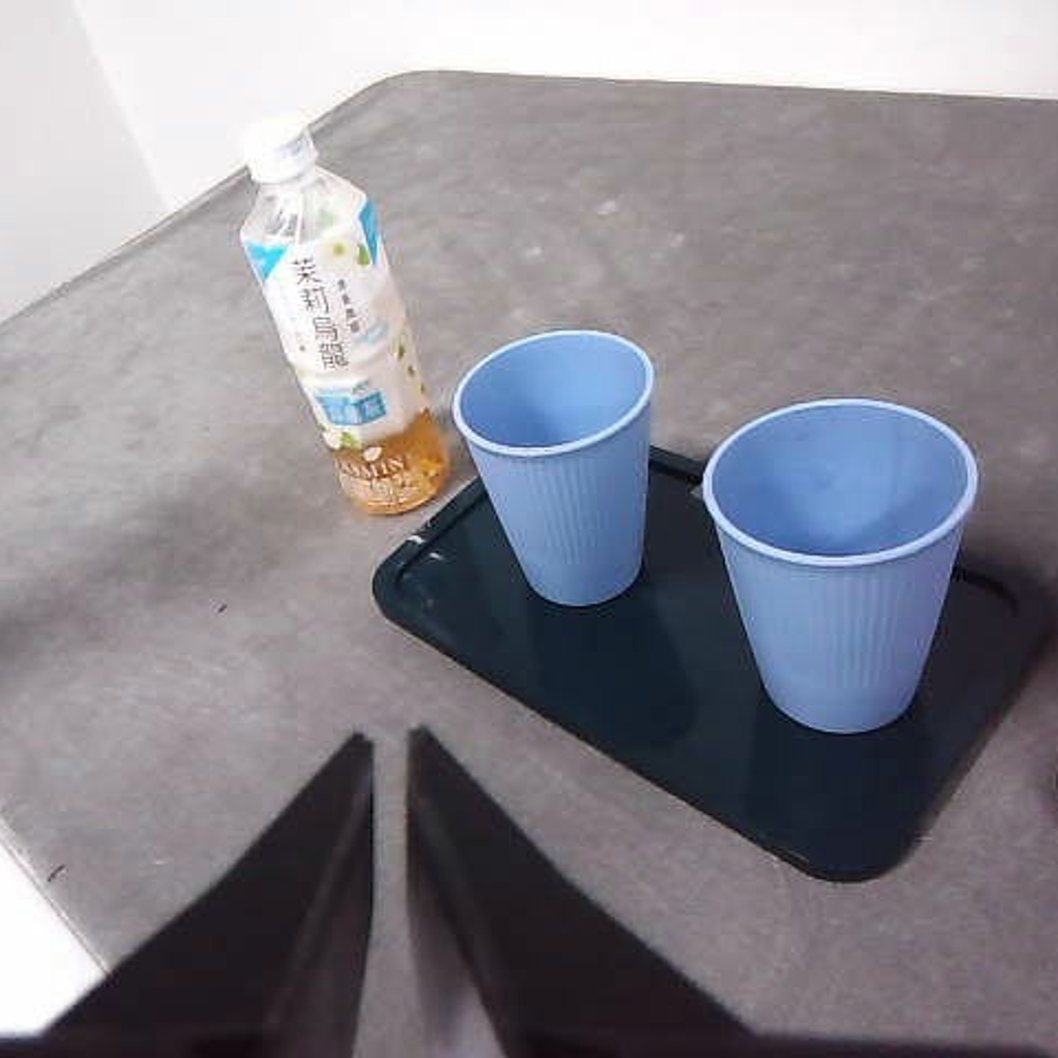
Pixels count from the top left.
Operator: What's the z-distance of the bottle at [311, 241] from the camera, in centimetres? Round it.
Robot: 43 cm
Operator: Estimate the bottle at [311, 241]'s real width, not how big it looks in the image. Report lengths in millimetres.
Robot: 59 mm
